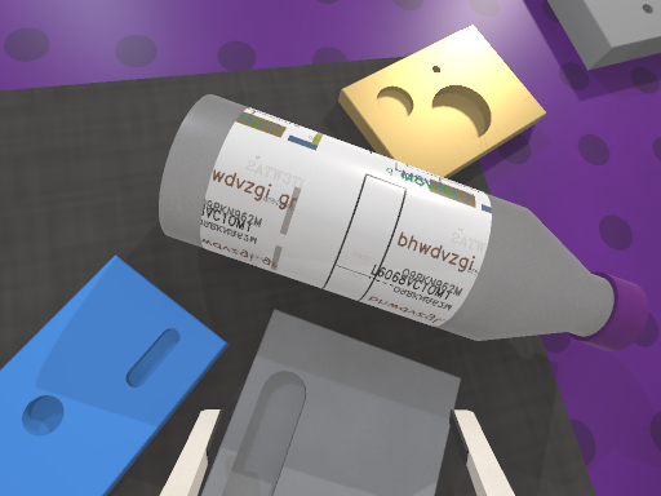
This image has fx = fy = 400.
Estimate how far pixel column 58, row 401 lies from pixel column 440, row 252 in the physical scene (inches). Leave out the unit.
5.9
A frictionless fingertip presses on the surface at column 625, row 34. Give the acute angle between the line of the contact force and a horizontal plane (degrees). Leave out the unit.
90
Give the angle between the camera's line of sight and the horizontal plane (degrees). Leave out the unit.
72
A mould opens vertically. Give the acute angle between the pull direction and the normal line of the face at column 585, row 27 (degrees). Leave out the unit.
90
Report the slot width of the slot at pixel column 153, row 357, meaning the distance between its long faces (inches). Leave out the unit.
0.3
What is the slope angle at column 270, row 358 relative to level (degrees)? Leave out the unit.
0
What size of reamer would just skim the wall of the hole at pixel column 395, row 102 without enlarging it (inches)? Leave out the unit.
0.8
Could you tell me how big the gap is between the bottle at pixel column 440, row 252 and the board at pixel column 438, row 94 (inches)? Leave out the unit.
0.4
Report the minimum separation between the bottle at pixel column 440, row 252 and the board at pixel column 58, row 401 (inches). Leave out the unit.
0.8
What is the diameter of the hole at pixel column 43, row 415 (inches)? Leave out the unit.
0.5
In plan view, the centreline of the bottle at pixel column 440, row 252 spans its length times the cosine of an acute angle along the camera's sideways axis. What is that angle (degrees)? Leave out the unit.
17
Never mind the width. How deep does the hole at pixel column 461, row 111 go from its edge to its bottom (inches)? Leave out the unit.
0.3
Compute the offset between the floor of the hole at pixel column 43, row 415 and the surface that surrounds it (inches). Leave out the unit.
0.2
